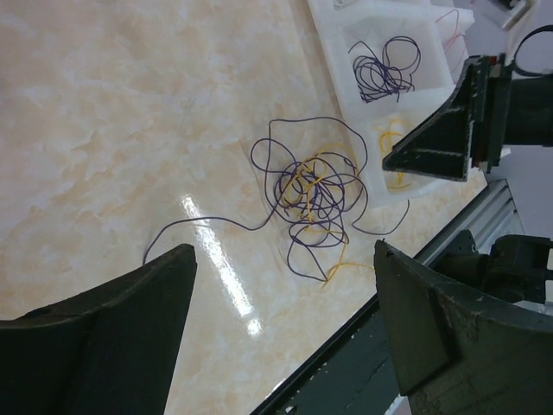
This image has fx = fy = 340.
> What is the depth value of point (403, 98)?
Depth: 0.424 metres.
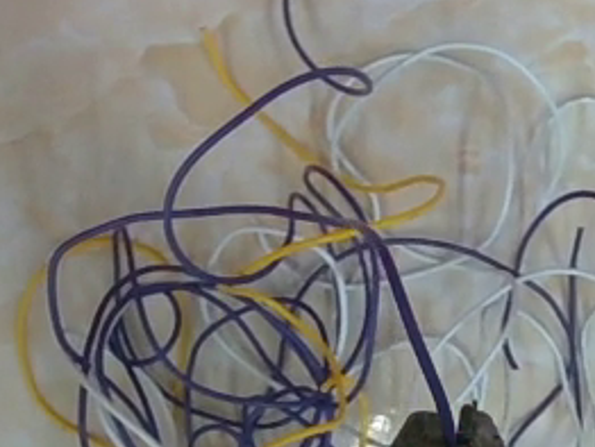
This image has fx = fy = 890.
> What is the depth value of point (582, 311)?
Depth: 0.271 metres.
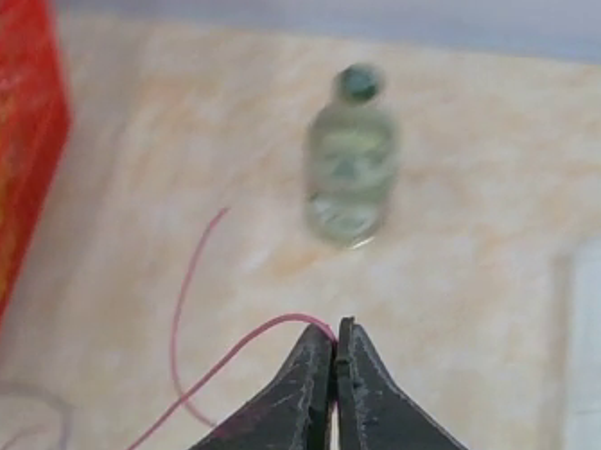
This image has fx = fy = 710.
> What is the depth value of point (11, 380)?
Depth: 0.513 metres.
